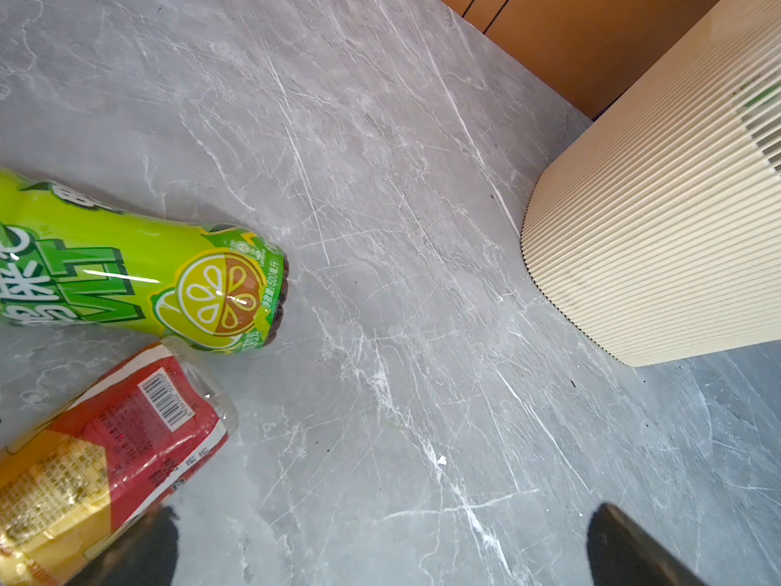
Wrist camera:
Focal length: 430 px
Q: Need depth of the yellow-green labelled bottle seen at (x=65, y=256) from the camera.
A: 19.0 cm.
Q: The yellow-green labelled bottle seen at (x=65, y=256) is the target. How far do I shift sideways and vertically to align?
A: Left: 13.9 cm and up: 1.4 cm.
